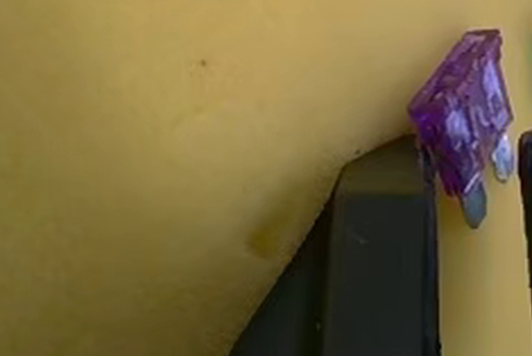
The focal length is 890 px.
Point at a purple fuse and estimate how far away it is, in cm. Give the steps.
Position in the image: (460, 112)
Opposite edges: (451, 50), (474, 225)
Apparent size = sqrt((474 - 451)**2 + (225 - 50)**2) = 177 px
True size ~ 2.1 cm
Depth = focal length * true size / apparent size = 890 * 2.1 / 177 = 10.6 cm
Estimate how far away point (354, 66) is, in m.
0.091
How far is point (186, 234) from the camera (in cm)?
6.8
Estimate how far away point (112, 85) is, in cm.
6.5
